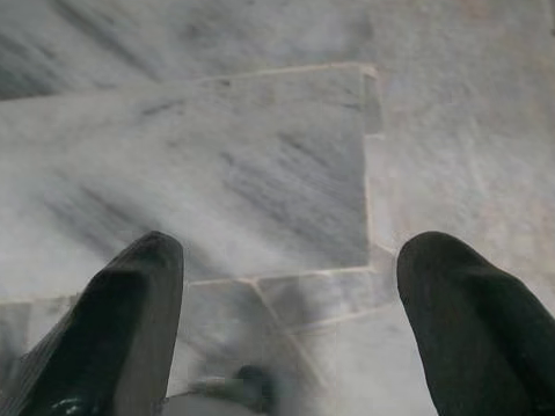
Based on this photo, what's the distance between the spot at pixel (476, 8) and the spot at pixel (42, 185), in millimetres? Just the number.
735
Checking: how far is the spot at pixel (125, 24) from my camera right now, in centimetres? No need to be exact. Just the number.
79
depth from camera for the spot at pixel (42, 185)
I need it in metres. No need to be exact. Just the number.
0.69
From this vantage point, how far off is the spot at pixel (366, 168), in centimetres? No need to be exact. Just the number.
70
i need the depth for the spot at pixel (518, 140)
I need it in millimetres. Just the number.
720
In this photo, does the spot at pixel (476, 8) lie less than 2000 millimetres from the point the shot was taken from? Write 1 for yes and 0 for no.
1
